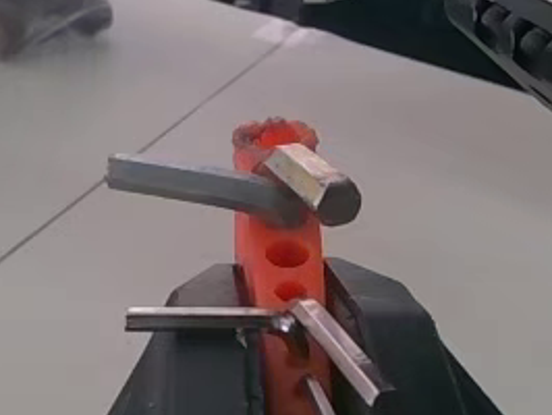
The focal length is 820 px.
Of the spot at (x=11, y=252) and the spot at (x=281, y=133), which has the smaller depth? the spot at (x=281, y=133)
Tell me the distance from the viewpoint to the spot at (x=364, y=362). approx. 7.3 centimetres
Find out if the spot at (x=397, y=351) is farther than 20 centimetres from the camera no
